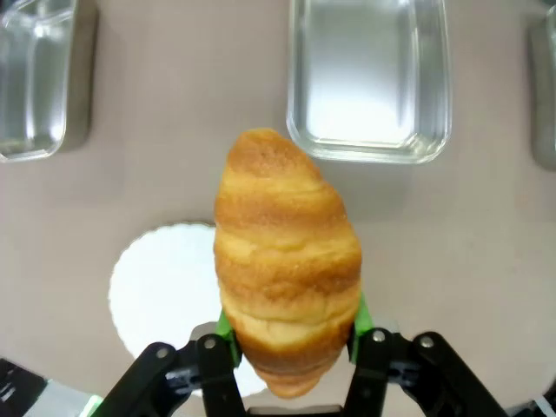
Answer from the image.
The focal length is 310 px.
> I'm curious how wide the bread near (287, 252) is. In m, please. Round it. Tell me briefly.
The real-world width of the bread near (287, 252) is close to 0.05 m.
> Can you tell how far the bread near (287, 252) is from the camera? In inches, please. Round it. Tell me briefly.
The bread near (287, 252) is at a depth of 4 in.
